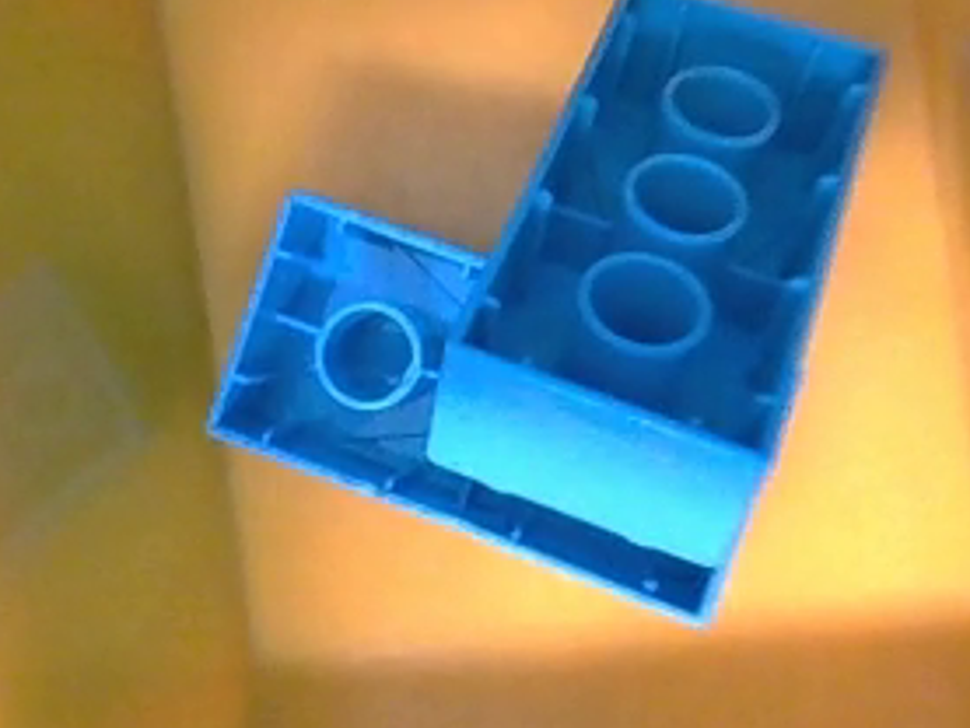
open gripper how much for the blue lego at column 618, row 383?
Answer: 1.2 inches
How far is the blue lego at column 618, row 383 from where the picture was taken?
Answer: 5.1 inches
